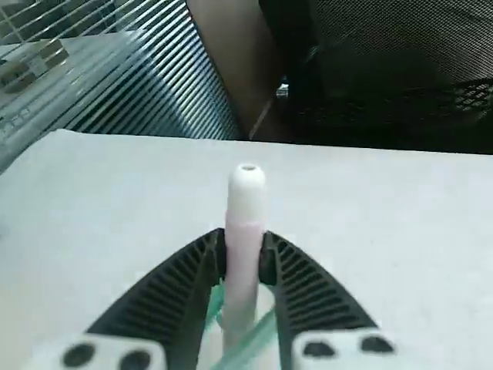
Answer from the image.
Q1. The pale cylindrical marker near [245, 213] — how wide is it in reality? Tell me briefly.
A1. It's about 1.2cm across.

